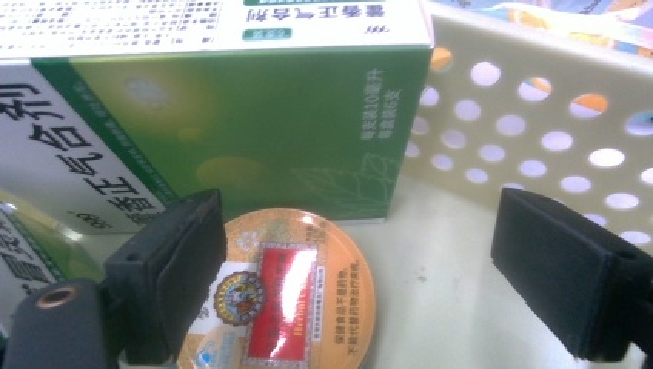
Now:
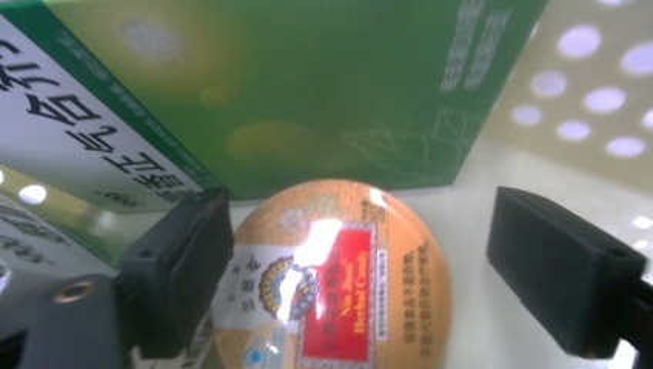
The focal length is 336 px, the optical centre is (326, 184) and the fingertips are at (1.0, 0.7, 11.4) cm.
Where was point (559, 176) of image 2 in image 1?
[472, 212]
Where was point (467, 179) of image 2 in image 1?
[398, 212]
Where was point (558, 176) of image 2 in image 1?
[471, 212]
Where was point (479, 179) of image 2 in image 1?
[409, 212]
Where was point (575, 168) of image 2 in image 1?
[483, 206]
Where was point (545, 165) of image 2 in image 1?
[461, 203]
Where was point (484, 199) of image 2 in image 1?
[413, 229]
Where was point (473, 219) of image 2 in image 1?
[403, 245]
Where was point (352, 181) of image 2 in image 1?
[299, 209]
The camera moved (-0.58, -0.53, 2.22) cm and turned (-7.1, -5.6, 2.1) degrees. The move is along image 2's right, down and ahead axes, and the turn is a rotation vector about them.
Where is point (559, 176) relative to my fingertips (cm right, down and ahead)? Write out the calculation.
Same point in image 1: (472, 212)
Lens distortion: small
Corrected for the turn = (472, 212) rotated by (7.1, 5.6, -2.1) degrees = (513, 164)
Disparity in x = 513 - 559 = -46 px
Pixels from centre = 513 - 326 = 187 px
Depth = (focal length * move right - pixels from centre * move ahead) / disparity = (336 * (-0.58) - 187 * 2.22) / (-46) = (-194.88 - 415.14) / (-46) = -610.02 / (-46) = 13.3 cm
Right of the camera = (x - centre x) * depth / focal length = (559 - 326) * 13.3 / 336 = 9.2 cm
Down from the camera = (y - centre y) * depth / focal length = (176 - 184) * 13.3 / 336 = -0.3 cm
Offset = (right, down, depth) - fingertips = (9.2, -0.3, 13.3) - (1.0, 0.7, 11.4) = (8.2, -1.0, 1.9) cm
If I closed now, would that point be between the fingertips? no
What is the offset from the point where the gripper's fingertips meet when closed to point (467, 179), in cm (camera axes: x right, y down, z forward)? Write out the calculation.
Same point in image 1: (398, 212)
Lens distortion: small
Corrected for the turn = (398, 212) rotated by (7.1, 5.6, -2.1) degrees = (433, 167)
Disparity in x = 433 - 467 = -34 px
Pixels from centre = 433 - 326 = 107 px
Depth = (focal length * move right - pixels from centre * move ahead) / disparity = (336 * (-0.58) - 107 * 2.22) / (-34) = (-194.88 - 237.54) / (-34) = -432.42 / (-34) = 12.7 cm
Right of the camera = (x - centre x) * depth / focal length = (467 - 326) * 12.7 / 336 = 5.3 cm
Down from the camera = (y - centre y) * depth / focal length = (179 - 184) * 12.7 / 336 = -0.2 cm
Offset = (right, down, depth) - fingertips = (5.3, -0.2, 12.7) - (1.0, 0.7, 11.4) = (4.3, -0.9, 1.3) cm
If I closed now, would that point be between the fingertips? no
